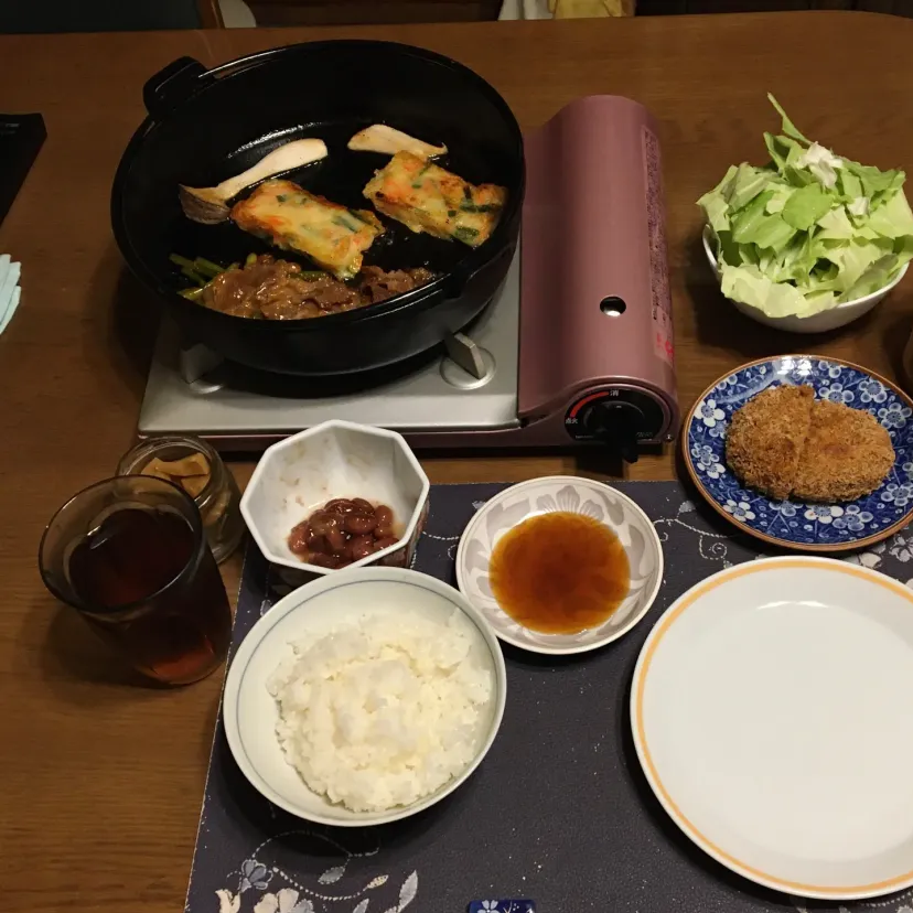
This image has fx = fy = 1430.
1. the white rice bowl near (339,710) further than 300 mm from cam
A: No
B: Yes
B
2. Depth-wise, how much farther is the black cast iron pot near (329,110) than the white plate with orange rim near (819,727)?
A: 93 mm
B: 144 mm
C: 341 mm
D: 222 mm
D
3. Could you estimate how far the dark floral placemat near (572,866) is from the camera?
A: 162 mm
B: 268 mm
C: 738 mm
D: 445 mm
C
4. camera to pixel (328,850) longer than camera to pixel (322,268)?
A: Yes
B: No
B
